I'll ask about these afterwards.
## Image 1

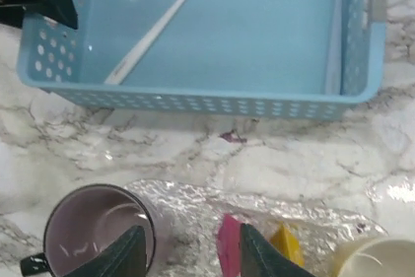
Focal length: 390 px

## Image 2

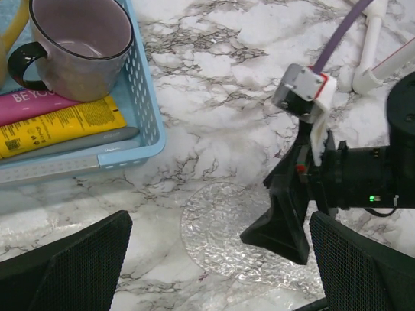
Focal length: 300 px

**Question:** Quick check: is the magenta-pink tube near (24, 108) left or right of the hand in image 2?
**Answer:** left

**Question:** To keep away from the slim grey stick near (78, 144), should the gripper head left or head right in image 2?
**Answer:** right

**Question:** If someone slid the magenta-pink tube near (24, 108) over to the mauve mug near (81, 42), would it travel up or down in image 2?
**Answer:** up

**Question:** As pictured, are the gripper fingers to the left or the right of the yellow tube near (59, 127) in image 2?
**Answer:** right

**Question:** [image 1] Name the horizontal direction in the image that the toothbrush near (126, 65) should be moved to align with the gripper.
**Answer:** right

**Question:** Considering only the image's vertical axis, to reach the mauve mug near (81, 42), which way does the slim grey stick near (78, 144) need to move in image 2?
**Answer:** up

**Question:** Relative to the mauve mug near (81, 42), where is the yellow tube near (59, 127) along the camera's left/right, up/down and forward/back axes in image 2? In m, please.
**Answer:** 0.007 metres to the left; 0.106 metres down; 0.034 metres back

